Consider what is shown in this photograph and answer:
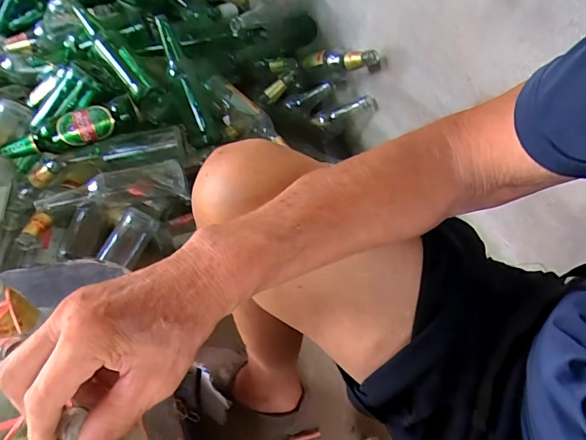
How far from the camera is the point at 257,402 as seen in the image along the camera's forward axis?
678 mm

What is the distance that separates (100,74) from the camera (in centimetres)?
104.3

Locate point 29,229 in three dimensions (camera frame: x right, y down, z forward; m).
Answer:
(-0.482, 0.017, 0.786)

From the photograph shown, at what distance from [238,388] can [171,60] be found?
0.641m

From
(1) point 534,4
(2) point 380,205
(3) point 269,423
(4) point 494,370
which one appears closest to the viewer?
(2) point 380,205

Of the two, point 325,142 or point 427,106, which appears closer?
point 427,106

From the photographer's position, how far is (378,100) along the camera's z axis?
92.4 cm

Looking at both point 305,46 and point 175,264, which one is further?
point 305,46

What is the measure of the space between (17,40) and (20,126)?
9.78 inches

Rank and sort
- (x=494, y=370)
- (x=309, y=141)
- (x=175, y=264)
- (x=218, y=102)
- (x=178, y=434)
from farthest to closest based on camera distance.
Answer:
1. (x=309, y=141)
2. (x=218, y=102)
3. (x=178, y=434)
4. (x=494, y=370)
5. (x=175, y=264)

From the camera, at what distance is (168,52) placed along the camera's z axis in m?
0.905

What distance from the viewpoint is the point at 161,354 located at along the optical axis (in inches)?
10.38

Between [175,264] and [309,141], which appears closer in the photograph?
[175,264]

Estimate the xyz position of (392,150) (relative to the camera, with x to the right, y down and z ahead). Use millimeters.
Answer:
(83, -58, 364)

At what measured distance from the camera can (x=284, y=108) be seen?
104.9 centimetres

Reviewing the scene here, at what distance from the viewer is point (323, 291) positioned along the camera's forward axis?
40.4cm

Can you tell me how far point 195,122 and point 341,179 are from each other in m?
0.665

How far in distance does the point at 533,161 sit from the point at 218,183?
24.8 cm

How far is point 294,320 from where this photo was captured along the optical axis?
0.441m

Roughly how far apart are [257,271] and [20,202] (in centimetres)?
75.2

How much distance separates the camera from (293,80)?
107.0 cm

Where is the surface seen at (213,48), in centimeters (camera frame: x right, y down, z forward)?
(-18.3, -39.6, 100.1)

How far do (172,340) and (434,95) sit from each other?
697 mm
